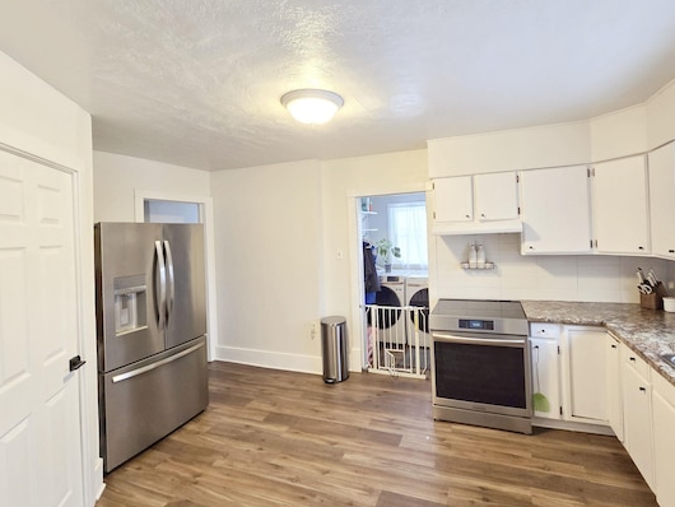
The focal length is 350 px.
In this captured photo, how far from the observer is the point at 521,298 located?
10.1 feet

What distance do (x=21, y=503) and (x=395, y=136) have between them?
3.16 metres

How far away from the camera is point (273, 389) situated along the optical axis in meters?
3.66

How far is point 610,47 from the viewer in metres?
1.52

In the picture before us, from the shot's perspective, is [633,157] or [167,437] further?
[167,437]

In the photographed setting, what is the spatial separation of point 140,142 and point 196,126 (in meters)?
0.71

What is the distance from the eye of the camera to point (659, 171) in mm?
2123

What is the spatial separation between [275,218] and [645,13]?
3.49 m

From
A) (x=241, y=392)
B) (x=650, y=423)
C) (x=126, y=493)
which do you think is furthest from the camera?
(x=241, y=392)

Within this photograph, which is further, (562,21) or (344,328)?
(344,328)

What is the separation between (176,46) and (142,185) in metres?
2.46

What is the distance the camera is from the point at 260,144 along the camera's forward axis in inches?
126

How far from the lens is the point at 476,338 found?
8.73 ft

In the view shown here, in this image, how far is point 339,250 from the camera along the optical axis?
3967 millimetres

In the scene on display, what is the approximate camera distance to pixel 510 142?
9.25 feet

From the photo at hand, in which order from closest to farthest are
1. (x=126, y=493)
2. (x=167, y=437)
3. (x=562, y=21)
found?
(x=562, y=21) → (x=126, y=493) → (x=167, y=437)

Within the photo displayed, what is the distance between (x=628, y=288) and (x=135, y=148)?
4.49 m

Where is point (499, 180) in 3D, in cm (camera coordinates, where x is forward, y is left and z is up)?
(288, -142, 64)

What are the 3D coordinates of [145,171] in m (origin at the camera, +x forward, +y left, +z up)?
(3.70, 1.95, 0.86)

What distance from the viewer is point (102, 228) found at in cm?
245

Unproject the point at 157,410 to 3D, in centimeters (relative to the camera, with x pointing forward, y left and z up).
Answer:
(281, 135, -118)

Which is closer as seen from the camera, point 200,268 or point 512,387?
point 512,387

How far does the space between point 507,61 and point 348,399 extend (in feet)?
9.76
